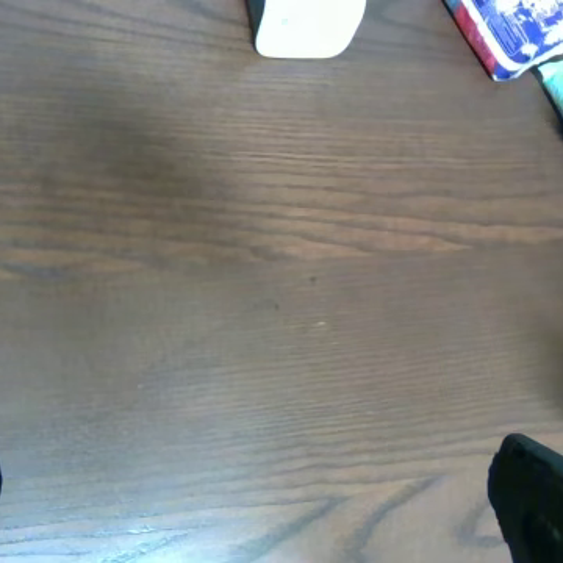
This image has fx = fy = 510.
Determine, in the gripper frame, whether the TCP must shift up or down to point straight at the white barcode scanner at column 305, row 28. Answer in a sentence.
In the tool frame, pointing straight at the white barcode scanner at column 305, row 28 requires the gripper to move up.
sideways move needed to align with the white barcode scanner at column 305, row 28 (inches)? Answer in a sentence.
Relative to the jaws, the side-to-side position of the white barcode scanner at column 305, row 28 is 2.1 in to the right.
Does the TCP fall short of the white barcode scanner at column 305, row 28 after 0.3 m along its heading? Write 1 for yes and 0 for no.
1
